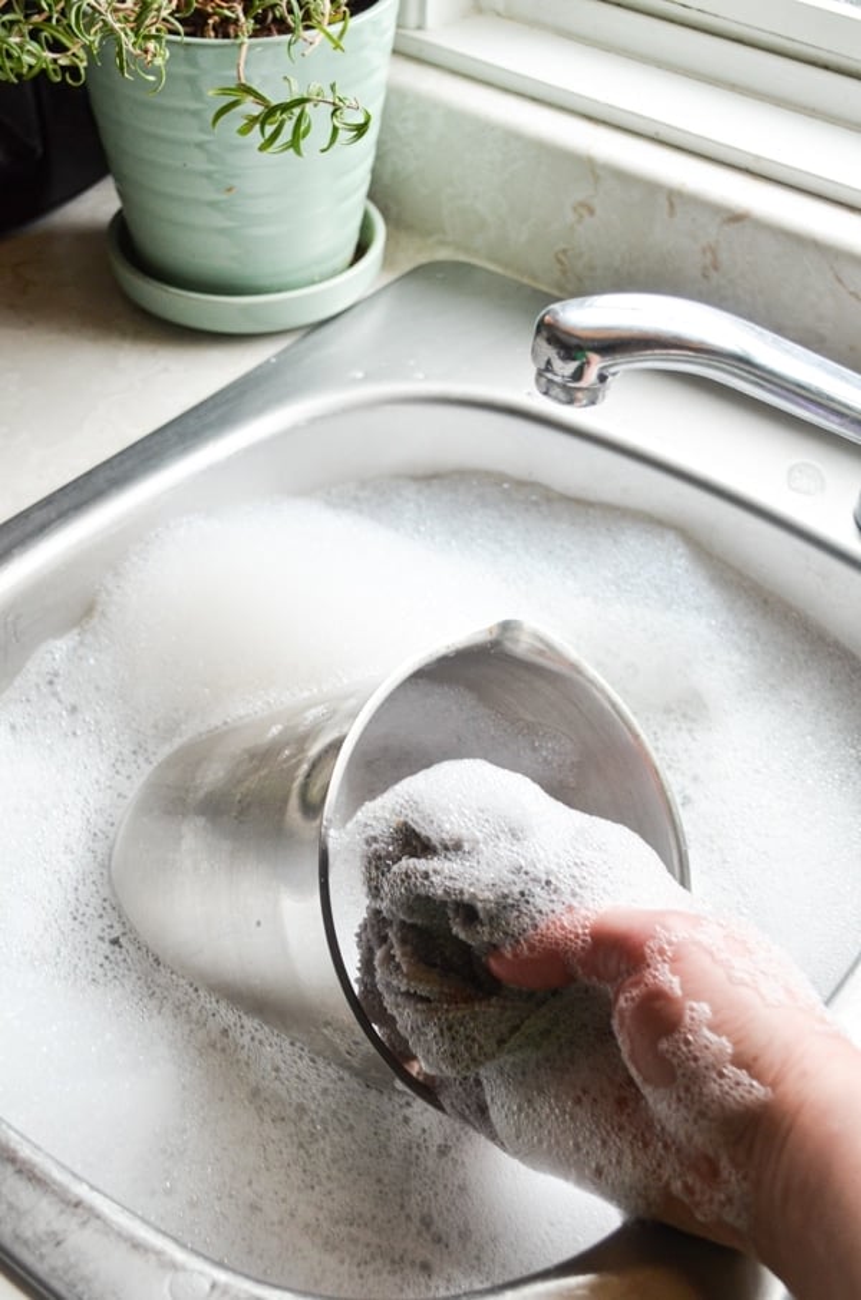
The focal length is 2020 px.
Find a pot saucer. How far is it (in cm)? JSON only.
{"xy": [248, 306], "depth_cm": 92.6}
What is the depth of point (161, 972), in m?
0.772
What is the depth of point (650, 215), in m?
0.934
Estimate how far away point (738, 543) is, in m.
0.894
